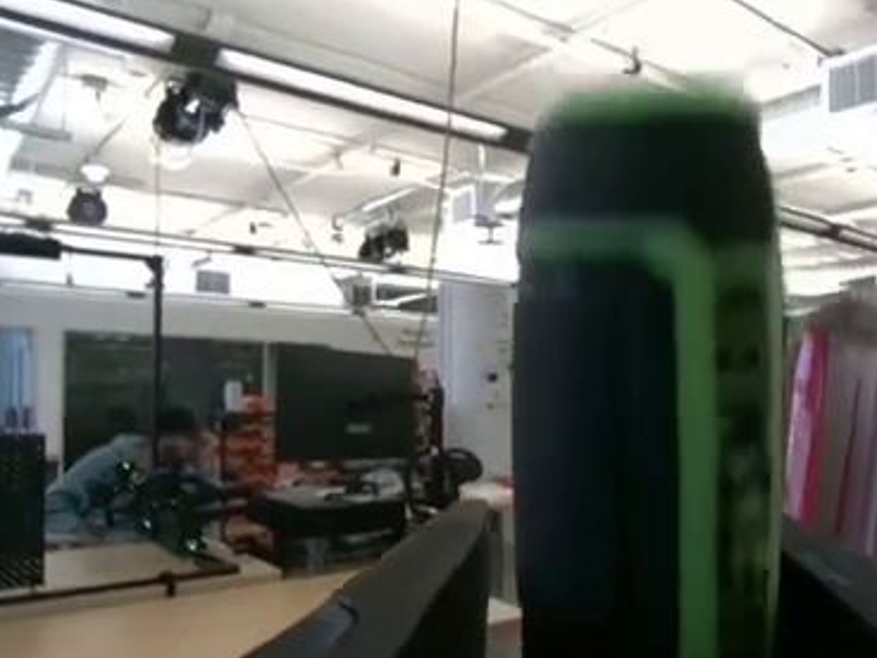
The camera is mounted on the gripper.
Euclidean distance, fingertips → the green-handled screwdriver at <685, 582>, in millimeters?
26 millimeters.

